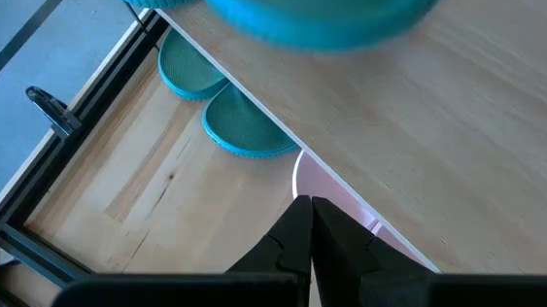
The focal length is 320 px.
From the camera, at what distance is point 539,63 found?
174mm

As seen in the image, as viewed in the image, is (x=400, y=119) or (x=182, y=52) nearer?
(x=400, y=119)

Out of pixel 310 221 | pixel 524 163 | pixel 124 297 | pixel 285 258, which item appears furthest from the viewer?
pixel 524 163

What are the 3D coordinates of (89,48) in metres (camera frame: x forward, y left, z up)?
(1.448, 0.826, 0.475)

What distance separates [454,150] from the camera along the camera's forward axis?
0.164 m

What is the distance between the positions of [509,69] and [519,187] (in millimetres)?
69

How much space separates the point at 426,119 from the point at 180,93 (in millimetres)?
245

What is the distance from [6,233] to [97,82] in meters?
0.181

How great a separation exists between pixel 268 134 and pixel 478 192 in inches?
7.49

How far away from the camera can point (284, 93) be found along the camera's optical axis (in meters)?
0.178

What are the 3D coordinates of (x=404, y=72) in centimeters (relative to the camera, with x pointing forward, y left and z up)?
(18.3, -7.8, 4.8)

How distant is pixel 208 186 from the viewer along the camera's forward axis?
31.6 cm

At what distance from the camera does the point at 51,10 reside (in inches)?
60.31

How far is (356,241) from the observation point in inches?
2.76

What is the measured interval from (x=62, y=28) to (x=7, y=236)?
1520 mm

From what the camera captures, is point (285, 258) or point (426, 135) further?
point (426, 135)

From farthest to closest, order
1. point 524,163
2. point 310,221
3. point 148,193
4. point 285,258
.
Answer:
1. point 148,193
2. point 524,163
3. point 310,221
4. point 285,258

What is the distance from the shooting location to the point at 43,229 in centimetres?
32.3

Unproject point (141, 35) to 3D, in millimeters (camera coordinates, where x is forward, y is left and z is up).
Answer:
(363, 149, 134)

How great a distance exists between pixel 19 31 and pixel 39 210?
164.2 centimetres

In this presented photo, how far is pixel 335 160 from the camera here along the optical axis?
0.546 feet

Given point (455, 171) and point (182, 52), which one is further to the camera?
point (182, 52)

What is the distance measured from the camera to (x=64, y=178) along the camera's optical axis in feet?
1.094
